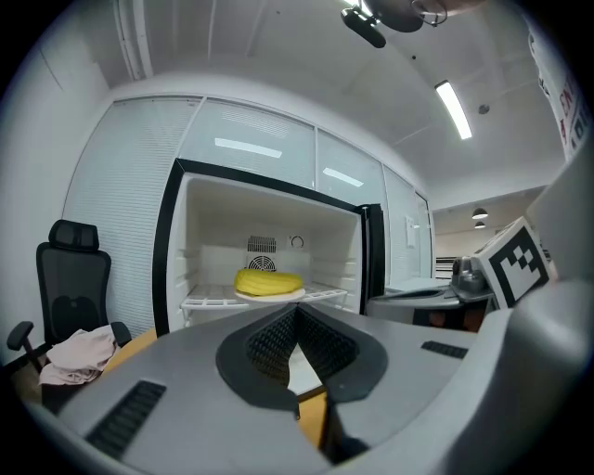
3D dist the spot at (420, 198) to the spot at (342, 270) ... 324.7 cm
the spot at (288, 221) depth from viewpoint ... 37.1 cm
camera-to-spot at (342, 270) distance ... 34.3 cm
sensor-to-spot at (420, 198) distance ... 229.6 cm
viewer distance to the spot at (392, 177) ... 173.0 cm
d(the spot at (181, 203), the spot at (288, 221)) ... 25.3 cm
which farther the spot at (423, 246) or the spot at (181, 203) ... The spot at (423, 246)
